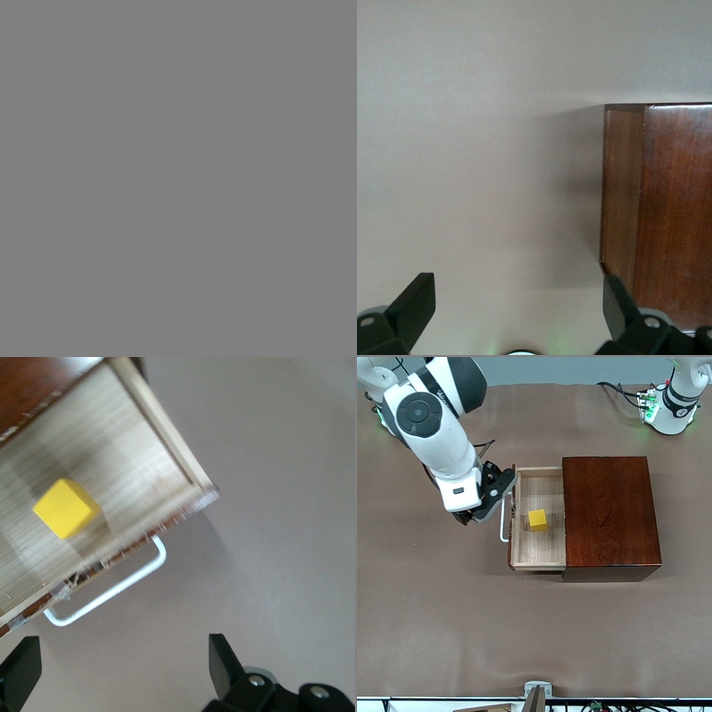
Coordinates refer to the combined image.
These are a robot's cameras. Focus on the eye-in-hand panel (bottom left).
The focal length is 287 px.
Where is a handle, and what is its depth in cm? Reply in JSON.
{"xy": [108, 592], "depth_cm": 33.3}
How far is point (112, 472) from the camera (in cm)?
34.8
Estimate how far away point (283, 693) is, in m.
0.103
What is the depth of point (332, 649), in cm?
44.8
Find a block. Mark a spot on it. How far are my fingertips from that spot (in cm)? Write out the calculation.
Where the fingertips would meet: pixel (124, 639), depth ≈ 16.4 cm
Block: pixel (67, 508), depth ≈ 30.7 cm
Forward = object depth - fingertip depth = 30.7 - 16.4 = 14.3 cm
Right of the fingertips ≈ -7.2 cm
Down from the fingertips ≈ -8.9 cm
Total distance = √(forward² + right² + down²) = √(14.3² + (-7.2)² + (-8.9)²) = 18.3 cm
